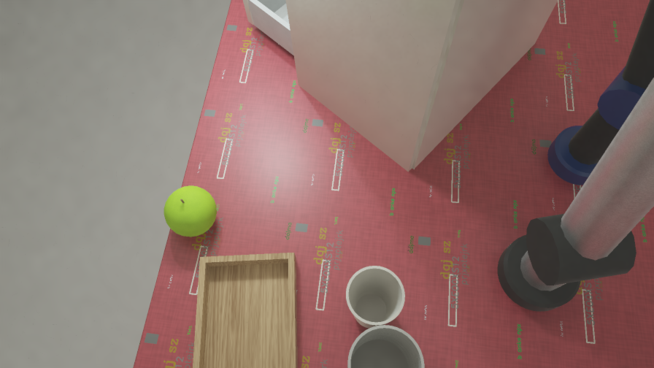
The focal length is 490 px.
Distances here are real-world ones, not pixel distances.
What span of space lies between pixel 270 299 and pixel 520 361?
1.067 ft

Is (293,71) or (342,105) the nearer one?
(342,105)

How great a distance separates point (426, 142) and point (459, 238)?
14.1 cm

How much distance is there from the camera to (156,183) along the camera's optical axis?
162.3 cm

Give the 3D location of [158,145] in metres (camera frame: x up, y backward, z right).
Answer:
(0.132, -1.682, -0.581)

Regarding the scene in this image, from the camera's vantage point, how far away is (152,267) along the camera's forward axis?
4.945 ft

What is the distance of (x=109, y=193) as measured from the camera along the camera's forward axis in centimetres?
161.5

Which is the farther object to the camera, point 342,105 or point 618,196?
point 342,105

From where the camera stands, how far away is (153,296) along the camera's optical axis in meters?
0.656

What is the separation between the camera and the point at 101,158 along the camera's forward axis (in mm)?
1670

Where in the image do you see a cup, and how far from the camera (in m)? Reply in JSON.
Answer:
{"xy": [374, 296], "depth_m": 0.642}

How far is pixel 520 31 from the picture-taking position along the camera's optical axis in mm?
659

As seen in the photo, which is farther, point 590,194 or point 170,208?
point 170,208

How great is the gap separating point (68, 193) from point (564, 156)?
1.519 m

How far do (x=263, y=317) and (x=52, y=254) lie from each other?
46.93 inches

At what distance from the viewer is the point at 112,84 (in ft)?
5.883

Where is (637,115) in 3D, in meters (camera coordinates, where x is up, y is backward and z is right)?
(0.051, -0.361, 0.230)

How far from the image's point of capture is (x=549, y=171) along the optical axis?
2.328 feet
